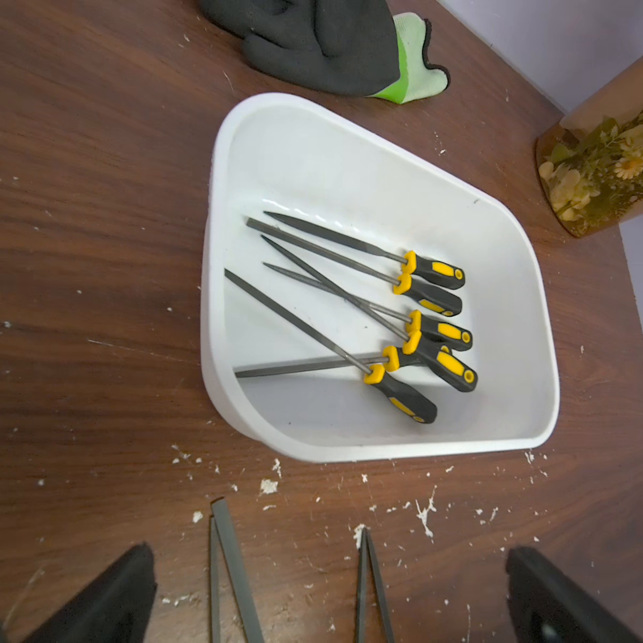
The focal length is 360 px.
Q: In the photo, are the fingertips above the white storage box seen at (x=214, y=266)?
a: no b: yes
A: a: no
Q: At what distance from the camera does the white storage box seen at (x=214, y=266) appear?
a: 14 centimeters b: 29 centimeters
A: a: 14 centimeters
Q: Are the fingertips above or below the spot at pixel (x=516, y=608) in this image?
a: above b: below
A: a: above
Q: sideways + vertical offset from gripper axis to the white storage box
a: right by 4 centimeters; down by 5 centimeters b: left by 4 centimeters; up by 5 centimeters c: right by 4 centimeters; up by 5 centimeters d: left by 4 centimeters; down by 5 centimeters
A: b: left by 4 centimeters; up by 5 centimeters
